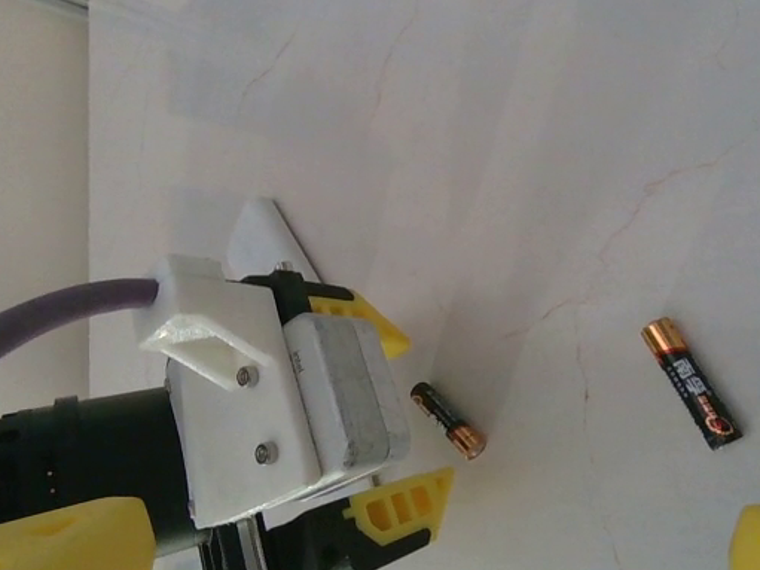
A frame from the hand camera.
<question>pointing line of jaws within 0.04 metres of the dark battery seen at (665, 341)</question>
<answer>no</answer>
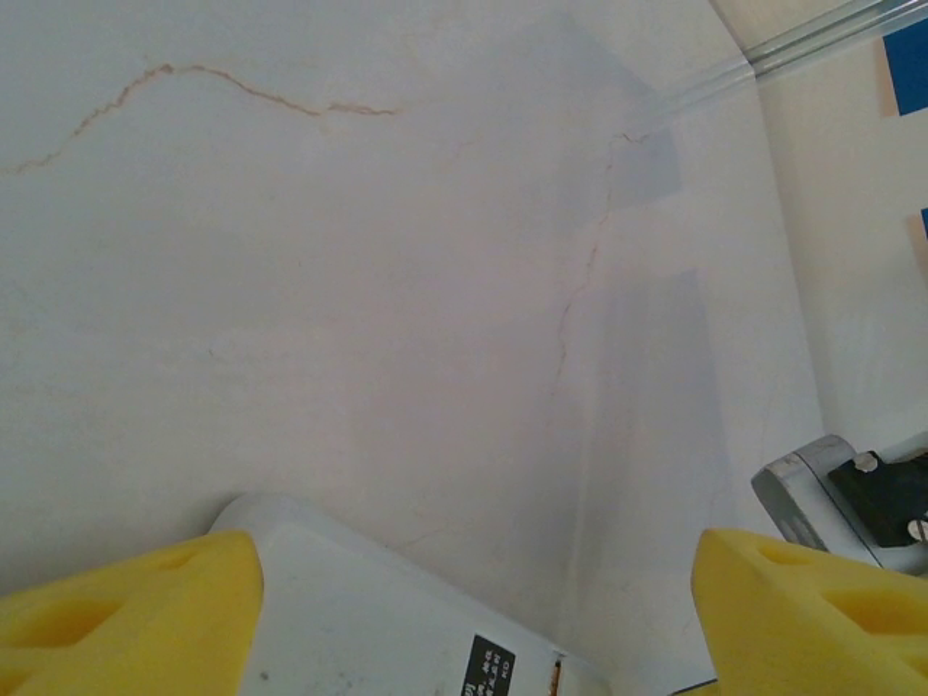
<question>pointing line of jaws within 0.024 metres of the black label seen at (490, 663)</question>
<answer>no</answer>
